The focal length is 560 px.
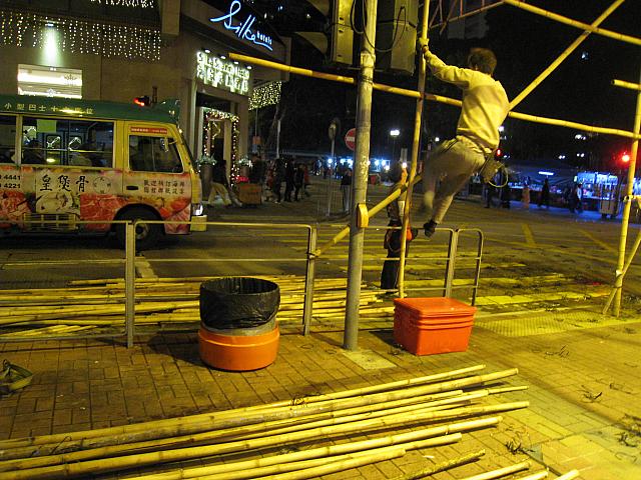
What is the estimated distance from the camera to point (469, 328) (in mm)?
6086

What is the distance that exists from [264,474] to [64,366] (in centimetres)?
256

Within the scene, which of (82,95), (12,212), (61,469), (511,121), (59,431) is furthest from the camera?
(511,121)

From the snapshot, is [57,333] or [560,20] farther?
[560,20]

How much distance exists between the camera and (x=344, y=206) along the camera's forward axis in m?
22.7

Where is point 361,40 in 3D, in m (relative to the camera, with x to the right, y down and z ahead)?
(0.39, -1.90, 5.31)

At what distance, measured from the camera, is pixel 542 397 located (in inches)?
199

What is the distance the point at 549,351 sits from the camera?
641 centimetres

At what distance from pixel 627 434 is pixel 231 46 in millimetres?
19770

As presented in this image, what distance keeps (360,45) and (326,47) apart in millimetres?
343

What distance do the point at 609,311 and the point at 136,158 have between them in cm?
887

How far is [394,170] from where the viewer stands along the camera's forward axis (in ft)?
26.4

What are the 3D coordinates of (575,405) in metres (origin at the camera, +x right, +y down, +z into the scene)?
(2.25, 1.46, 4.91)

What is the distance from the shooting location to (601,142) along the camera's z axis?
4016cm

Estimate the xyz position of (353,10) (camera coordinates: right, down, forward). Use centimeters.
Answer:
(30, -215, 521)

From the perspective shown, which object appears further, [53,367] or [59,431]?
[53,367]

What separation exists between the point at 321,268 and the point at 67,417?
6.96m

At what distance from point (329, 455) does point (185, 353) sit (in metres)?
2.33

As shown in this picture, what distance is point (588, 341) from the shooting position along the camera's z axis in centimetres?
691

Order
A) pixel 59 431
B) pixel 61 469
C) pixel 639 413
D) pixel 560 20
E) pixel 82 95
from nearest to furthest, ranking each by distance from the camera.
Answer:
pixel 61 469 → pixel 59 431 → pixel 639 413 → pixel 560 20 → pixel 82 95

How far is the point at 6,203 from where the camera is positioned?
1036 centimetres

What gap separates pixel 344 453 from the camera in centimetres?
368

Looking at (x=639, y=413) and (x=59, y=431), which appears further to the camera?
(x=639, y=413)
